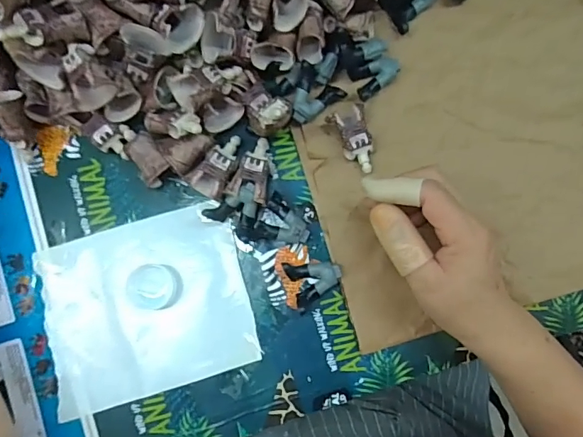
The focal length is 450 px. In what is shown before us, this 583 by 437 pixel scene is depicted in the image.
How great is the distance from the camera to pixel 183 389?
32.1 cm

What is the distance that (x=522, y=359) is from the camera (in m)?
0.267

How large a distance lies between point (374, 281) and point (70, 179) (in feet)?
0.773

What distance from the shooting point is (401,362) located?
0.318 metres

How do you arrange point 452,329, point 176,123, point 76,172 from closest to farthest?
point 452,329
point 176,123
point 76,172

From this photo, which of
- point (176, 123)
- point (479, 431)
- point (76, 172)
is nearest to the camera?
point (176, 123)

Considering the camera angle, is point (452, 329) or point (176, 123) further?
point (176, 123)

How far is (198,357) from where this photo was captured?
12.82 inches

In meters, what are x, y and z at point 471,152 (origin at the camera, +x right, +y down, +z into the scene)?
(0.136, -0.050, 0.325)

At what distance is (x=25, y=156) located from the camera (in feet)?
1.151

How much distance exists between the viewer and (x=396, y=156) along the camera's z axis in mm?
332

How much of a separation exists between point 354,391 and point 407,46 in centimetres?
26.4

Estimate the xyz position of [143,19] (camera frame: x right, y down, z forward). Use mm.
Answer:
(-94, -130, 307)

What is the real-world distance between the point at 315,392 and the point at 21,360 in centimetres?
21.0

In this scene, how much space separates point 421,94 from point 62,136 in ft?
0.888

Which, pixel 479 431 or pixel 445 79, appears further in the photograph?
pixel 479 431

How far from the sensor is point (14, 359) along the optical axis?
33.8 centimetres

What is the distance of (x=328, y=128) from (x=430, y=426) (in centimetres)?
28.1

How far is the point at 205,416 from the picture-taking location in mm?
317

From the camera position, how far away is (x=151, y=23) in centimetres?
30.6

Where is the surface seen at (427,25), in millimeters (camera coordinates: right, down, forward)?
(107, -150, 342)

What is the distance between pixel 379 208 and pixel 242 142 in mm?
116
